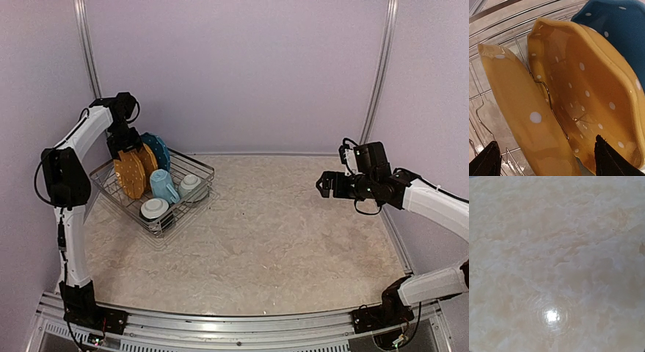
Is the blue plate @ x=640, y=50 located at the right of the gripper, in this picture?
yes
Quick check: fingertips to the blue plate @ x=640, y=50, along the approach axis, how far? (Unit: inches)
approx. 2.0in
